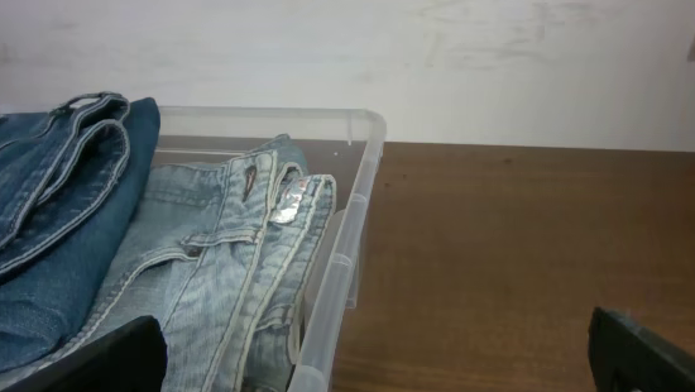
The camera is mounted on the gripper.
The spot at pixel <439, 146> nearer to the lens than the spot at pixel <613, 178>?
nope
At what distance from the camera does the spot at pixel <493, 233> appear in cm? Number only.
41.1
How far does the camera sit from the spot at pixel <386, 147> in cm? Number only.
60.1
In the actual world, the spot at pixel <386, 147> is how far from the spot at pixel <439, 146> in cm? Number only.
7.8
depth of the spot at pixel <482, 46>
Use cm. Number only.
52.9
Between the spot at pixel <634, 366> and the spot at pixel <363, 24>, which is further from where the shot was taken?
spot at pixel <363, 24>
